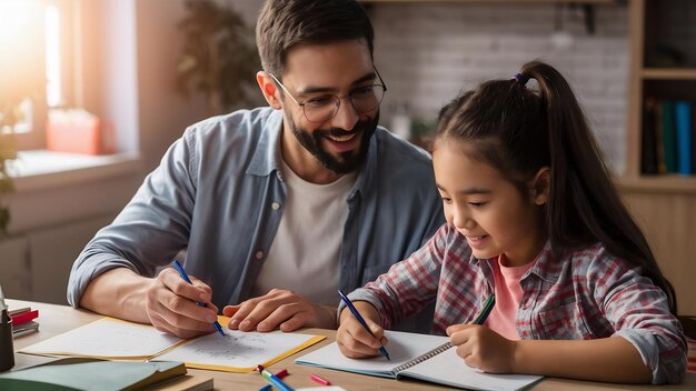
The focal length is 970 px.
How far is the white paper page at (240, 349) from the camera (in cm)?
161.6
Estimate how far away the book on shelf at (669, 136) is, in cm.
382.0
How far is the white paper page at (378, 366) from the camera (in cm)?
155.7
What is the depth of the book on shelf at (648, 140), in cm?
384.4
